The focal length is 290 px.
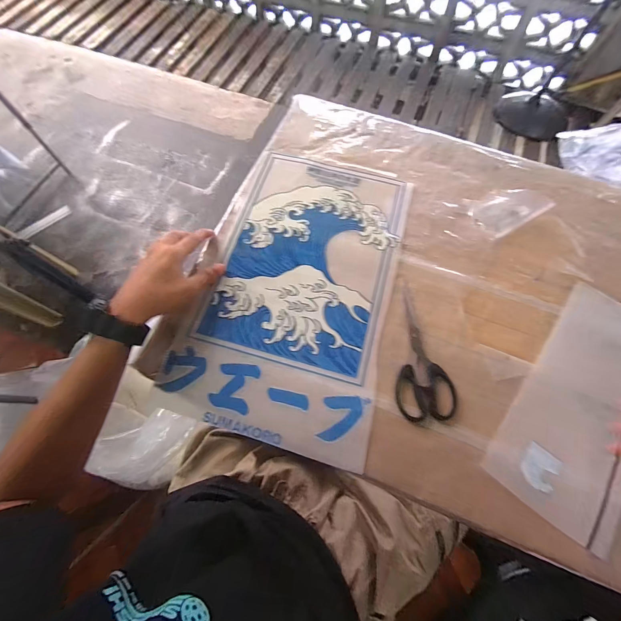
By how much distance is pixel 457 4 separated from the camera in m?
1.71

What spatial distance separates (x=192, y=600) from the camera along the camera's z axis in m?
0.22

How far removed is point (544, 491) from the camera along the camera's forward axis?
30.3cm

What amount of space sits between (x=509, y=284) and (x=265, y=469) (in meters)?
0.49

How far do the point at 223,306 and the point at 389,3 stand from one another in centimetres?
244.2

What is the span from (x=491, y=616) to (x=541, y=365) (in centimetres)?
56.5

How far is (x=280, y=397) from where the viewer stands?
34.7 cm

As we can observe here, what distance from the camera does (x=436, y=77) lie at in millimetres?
1880

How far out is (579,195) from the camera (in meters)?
0.47

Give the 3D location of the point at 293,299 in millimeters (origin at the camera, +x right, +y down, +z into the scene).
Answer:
(-23, -15, 393)

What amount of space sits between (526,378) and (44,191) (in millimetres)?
2057

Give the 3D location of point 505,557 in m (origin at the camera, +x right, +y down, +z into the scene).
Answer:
(0.395, 0.500, 0.589)

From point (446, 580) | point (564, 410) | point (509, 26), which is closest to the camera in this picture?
point (564, 410)

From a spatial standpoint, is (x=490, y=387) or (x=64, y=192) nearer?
(x=490, y=387)

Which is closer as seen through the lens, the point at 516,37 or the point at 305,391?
the point at 305,391

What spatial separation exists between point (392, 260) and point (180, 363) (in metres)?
0.31

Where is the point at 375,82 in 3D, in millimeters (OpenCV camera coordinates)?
(418, -1474, 1879)

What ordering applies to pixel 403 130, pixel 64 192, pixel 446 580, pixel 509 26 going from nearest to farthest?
pixel 403 130 < pixel 446 580 < pixel 64 192 < pixel 509 26

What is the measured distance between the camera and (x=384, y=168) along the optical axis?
1.559 feet

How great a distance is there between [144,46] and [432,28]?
188.7 centimetres

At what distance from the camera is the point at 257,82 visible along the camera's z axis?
6.046ft

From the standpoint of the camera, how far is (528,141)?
168.7 centimetres

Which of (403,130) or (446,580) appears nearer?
(403,130)
